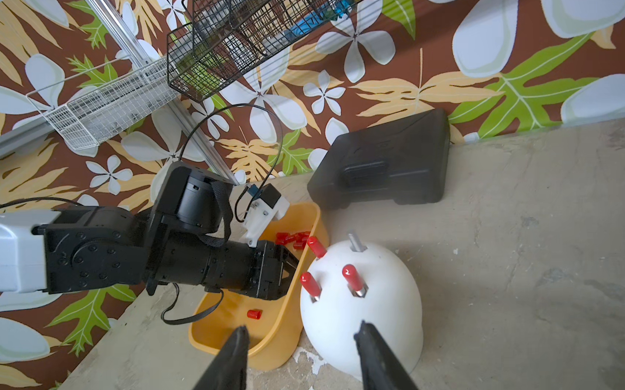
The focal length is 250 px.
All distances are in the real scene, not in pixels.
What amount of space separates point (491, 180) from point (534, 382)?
249 millimetres

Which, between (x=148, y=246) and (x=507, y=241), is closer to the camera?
(x=148, y=246)

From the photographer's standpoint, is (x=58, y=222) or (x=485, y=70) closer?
(x=58, y=222)

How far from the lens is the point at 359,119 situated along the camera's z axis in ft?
1.846

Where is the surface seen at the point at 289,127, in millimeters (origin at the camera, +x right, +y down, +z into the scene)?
(-63, -166, 659)

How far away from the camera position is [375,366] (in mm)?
76

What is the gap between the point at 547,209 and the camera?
306mm

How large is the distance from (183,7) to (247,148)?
0.355 metres

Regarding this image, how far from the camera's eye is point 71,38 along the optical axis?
1.921ft

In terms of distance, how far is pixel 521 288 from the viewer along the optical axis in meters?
0.257

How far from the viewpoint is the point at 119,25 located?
0.650 metres

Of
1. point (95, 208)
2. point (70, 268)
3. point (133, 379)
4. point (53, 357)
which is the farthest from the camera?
point (53, 357)

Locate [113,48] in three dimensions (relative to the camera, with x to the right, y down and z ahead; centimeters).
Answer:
(-54.3, -37.0, 65.5)

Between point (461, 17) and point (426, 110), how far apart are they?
14.3 cm

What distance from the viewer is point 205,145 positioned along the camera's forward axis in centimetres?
83.1

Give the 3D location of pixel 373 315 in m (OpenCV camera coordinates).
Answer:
(0.048, 0.089, 0.197)

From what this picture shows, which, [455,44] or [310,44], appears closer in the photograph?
[455,44]

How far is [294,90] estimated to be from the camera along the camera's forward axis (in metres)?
0.582

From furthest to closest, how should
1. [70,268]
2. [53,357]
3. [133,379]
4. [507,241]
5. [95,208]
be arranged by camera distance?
[53,357], [133,379], [507,241], [95,208], [70,268]

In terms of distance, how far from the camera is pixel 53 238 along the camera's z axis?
0.202 metres

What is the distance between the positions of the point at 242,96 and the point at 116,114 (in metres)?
0.287

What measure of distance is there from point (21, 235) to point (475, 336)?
0.409m

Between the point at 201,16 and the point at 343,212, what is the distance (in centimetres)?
48.5
